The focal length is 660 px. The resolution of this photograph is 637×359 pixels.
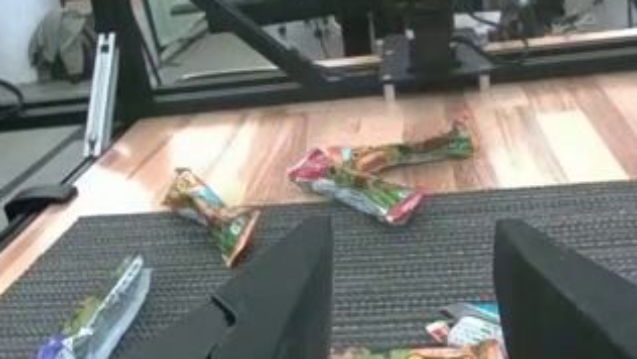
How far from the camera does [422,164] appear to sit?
1.885 ft

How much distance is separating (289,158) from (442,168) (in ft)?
0.501

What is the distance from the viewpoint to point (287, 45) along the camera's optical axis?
776 millimetres

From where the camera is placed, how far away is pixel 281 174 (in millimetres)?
600

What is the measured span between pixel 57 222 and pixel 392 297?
32.5 cm

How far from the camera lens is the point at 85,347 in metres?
0.375

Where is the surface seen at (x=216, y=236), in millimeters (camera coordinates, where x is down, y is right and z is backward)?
(41, -72, -483)

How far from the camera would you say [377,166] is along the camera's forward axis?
22.12 inches

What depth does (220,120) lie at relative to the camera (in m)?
0.772

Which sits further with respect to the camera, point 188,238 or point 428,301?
point 188,238

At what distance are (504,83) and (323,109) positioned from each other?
211 millimetres

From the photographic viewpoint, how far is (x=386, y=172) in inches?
22.16

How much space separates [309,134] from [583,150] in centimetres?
27.4

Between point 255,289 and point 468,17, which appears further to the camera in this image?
point 468,17

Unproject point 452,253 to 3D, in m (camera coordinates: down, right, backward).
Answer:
(0.049, 0.090, -0.440)

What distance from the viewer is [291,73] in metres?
0.777

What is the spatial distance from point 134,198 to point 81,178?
9.9 cm

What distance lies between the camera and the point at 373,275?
43.0 cm

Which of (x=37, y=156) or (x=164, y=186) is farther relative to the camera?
(x=37, y=156)

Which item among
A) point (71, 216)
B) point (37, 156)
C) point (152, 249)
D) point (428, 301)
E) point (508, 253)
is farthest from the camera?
point (37, 156)

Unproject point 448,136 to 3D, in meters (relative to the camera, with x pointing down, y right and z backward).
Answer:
(-0.039, 0.117, -0.579)

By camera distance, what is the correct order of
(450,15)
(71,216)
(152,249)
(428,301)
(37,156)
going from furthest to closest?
(37,156) > (450,15) > (71,216) > (152,249) > (428,301)

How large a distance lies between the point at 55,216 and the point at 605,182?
46.3 cm
